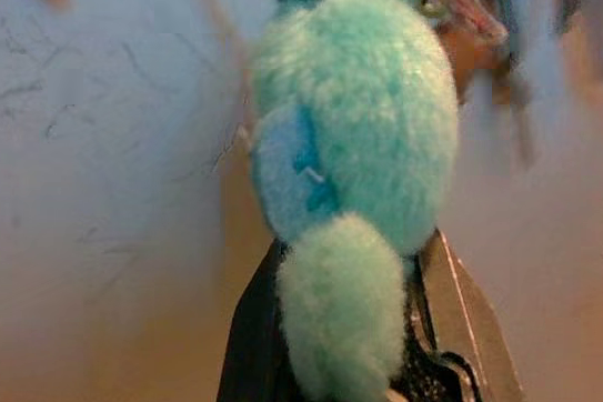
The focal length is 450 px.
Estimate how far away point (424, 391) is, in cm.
6.5
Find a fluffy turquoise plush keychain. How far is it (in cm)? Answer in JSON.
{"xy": [354, 147], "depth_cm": 6.6}
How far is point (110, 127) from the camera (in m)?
0.095
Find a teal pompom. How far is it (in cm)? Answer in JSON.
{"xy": [342, 290], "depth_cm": 6.0}
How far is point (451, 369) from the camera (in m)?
0.065
